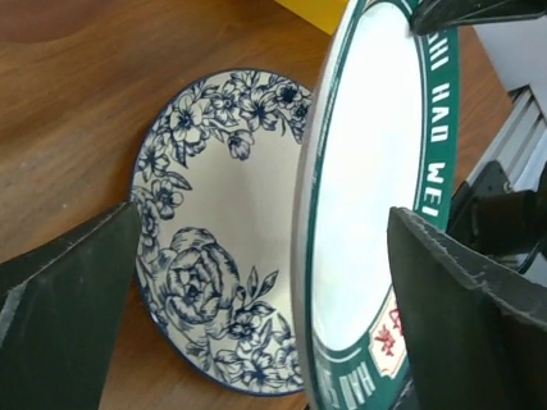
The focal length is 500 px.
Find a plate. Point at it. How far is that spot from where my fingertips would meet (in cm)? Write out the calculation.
Where the fingertips would meet: at (261, 217), depth ~ 14.8 cm
Plate: at (213, 176), depth ~ 32.9 cm
Ahead = object depth - fingertip depth = 32.9 - 14.8 = 18.1 cm
Right of the fingertips ~ -4.2 cm
Down from the fingertips ~ 0.3 cm
Total distance = sqrt(ahead**2 + right**2 + down**2) = sqrt(18.1**2 + (-4.2)**2 + 0.3**2) = 18.6 cm
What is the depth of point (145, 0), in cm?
34.3
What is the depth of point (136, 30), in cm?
33.2
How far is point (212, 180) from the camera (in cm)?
32.9
